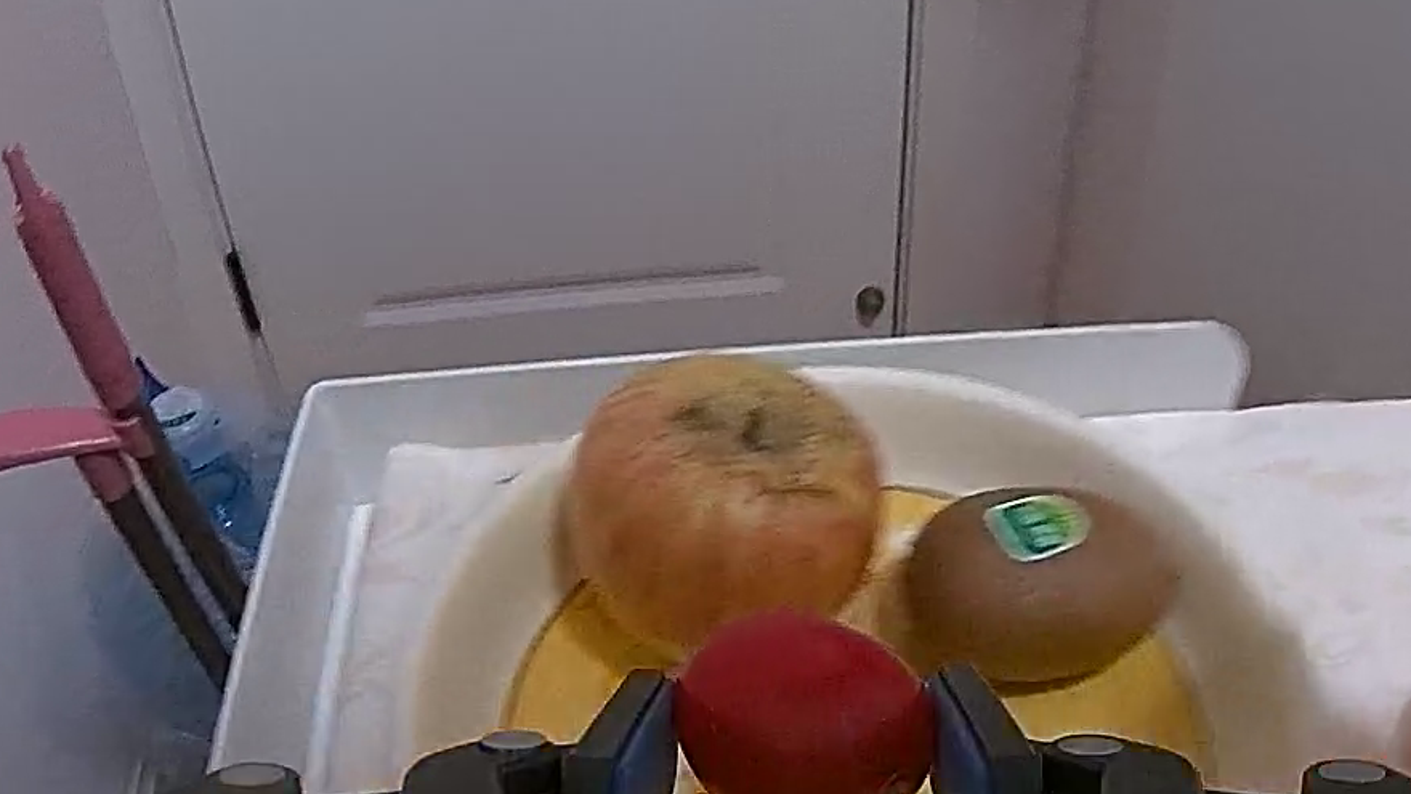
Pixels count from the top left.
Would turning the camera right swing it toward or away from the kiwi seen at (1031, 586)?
toward
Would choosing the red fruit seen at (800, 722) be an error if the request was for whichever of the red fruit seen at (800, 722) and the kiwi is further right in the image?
yes
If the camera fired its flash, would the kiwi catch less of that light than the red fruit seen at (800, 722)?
yes
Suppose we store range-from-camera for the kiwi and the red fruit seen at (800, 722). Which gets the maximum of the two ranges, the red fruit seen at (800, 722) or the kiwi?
the kiwi
